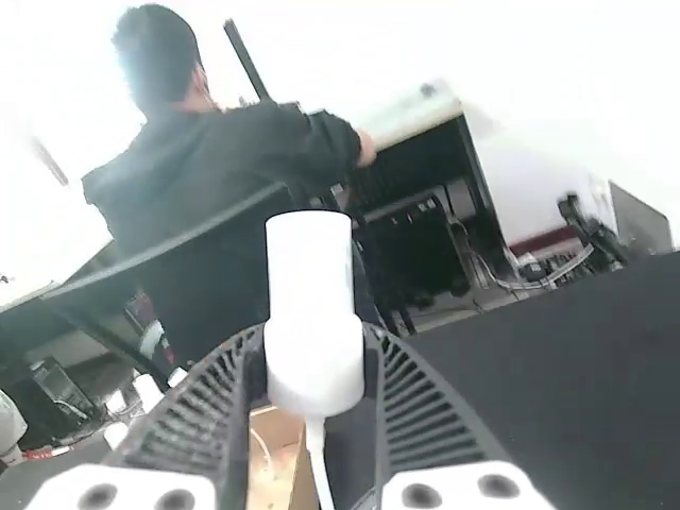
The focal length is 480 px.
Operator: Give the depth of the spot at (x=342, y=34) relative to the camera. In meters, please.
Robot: 1.653 m
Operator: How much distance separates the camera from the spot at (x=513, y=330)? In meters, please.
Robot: 0.481 m
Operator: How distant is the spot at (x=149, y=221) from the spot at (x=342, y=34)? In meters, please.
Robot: 1.109 m
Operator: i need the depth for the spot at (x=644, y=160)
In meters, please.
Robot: 0.872 m
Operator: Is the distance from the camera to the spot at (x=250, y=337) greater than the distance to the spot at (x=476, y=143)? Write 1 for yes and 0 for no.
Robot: 0
